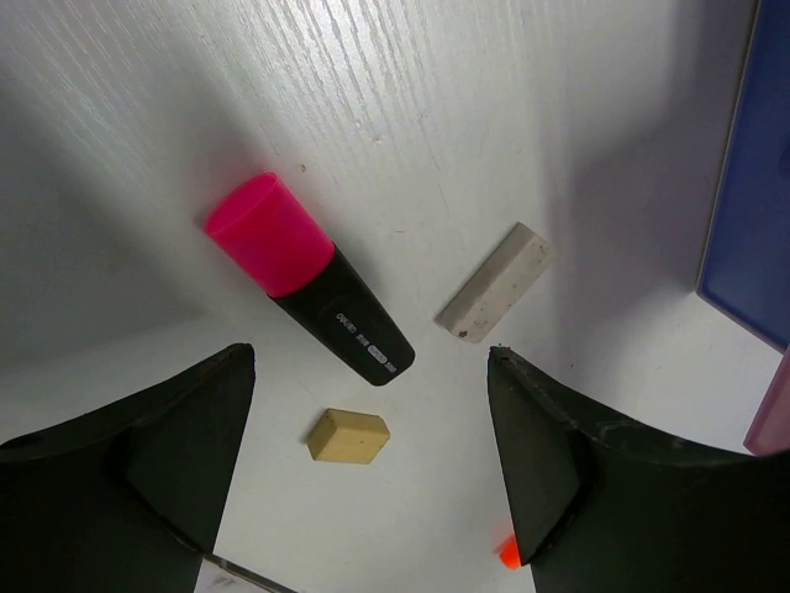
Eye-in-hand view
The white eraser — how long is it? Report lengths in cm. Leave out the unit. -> 5.2
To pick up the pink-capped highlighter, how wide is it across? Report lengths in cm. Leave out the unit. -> 2.6
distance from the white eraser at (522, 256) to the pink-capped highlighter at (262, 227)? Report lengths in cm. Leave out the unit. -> 10.8
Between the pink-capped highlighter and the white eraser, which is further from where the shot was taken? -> white eraser
